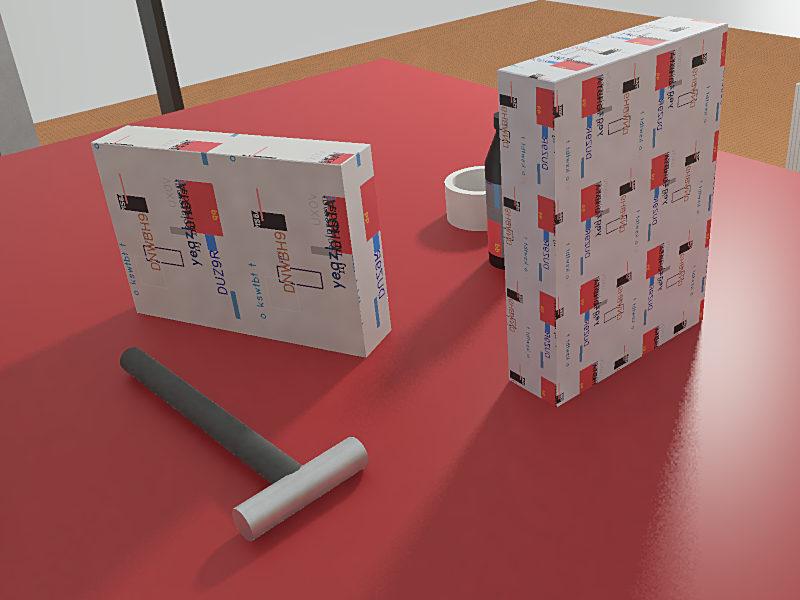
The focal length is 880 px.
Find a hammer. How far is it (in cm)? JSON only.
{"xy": [251, 450], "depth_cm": 69.6}
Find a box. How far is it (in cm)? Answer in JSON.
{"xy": [607, 199], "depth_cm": 69.2}
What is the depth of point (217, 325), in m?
0.92
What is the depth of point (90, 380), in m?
0.85
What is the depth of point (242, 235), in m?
0.84
